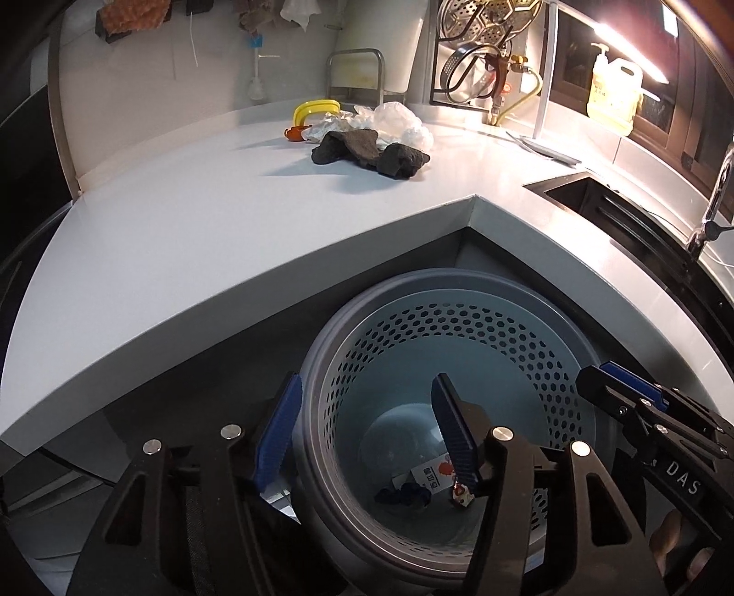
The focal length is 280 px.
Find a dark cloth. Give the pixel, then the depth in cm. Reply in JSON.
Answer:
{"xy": [367, 149], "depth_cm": 27.3}

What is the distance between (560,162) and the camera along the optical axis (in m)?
0.44

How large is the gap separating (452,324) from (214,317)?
9.45 inches

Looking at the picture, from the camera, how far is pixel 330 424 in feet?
0.73

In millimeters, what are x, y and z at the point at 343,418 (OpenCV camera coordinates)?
(-24, 117, 277)

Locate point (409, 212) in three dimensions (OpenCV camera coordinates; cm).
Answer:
(3.2, -7.2, 20.5)

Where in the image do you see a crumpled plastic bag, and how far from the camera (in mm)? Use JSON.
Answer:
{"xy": [399, 122], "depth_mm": 297}

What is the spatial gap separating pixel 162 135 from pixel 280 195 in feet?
1.67

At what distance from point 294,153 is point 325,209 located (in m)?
0.17

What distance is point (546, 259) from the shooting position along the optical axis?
0.21m

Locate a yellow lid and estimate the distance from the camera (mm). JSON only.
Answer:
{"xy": [317, 109], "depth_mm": 325}

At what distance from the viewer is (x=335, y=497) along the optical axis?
13.4cm

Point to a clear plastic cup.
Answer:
(399, 440)

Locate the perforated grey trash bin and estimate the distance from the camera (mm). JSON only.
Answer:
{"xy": [458, 321], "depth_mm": 296}

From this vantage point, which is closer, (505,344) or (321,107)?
(505,344)

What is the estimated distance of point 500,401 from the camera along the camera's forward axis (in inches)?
12.59

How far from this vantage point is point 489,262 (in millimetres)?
293

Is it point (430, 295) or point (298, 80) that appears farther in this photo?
point (298, 80)

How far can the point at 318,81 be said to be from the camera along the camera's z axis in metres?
0.56

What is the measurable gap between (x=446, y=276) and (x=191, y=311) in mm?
211

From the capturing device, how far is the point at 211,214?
201 mm

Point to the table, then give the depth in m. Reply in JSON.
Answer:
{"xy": [183, 220], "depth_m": 0.197}
